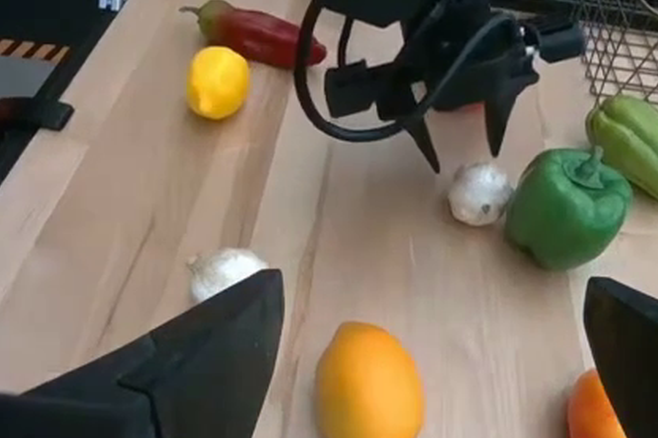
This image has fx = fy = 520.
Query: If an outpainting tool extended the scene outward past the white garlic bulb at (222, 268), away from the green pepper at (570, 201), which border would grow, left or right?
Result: Left.
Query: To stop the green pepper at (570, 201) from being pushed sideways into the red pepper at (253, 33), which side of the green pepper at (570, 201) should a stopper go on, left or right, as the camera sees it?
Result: Left.
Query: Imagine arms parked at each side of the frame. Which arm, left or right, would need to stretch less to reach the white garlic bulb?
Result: Left.
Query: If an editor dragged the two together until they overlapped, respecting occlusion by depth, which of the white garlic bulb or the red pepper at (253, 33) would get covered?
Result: The red pepper.
